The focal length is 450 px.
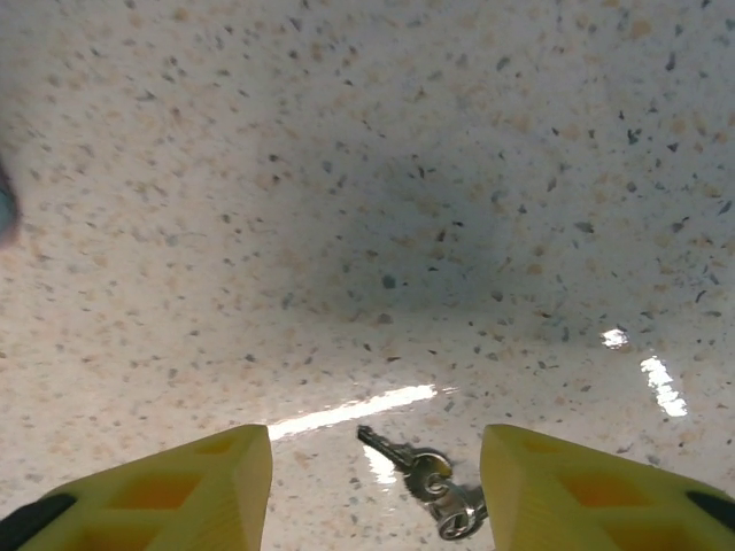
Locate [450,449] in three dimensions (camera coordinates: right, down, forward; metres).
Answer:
(0.023, 0.048, 0.126)

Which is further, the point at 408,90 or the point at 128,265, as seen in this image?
the point at 128,265

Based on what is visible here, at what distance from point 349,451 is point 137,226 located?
0.09 m

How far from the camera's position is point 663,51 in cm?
9.9

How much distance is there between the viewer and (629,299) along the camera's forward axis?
11.1 centimetres

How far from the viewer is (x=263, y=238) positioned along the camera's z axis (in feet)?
0.40

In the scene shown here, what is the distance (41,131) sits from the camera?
0.12m

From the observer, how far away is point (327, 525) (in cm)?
13.7

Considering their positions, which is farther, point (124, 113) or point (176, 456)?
point (124, 113)

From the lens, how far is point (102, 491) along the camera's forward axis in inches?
2.58

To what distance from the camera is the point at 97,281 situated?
0.13 meters

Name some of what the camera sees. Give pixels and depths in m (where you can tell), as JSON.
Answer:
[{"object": "key", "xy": [396, 451], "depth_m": 0.129}, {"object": "small ring", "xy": [432, 475]}]

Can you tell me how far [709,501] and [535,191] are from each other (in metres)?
0.07

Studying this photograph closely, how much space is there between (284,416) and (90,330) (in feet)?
0.21

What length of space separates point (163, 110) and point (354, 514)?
127 millimetres

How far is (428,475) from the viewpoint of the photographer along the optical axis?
128mm

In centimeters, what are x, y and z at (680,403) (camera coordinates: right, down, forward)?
(8.0, 3.2, 11.4)

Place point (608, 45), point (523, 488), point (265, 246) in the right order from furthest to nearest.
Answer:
point (265, 246) > point (608, 45) > point (523, 488)
